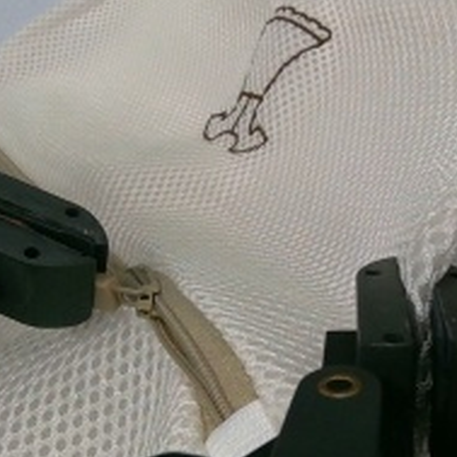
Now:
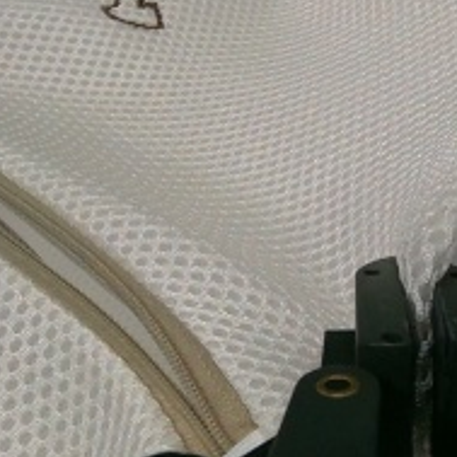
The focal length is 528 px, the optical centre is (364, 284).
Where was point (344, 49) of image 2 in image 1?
[403, 57]
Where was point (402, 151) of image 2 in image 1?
out of view
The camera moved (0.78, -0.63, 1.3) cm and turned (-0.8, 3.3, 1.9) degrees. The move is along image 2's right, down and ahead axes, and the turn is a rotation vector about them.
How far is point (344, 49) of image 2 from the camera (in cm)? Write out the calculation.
Same point in image 1: (403, 57)
Lens distortion: small
Corrected for the turn = (403, 57) rotated by (0.8, -3.3, -1.9) degrees = (365, 48)
Parallax in x = 365 − 344 = 21 px
Pixels from centre = 365 − 364 = 1 px
Depth = (focal length × move right − pixels from centre × move ahead) / parallax = (528 × 0.78 − 1 × 1.3) / 21 = (411.84 − 1.3) / 21 = 410.54 / 21 = 19.5 cm
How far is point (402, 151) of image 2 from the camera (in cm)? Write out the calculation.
Same point in image 1: out of view, so can't triangulate
Estimated depth ≈ 16.8 cm
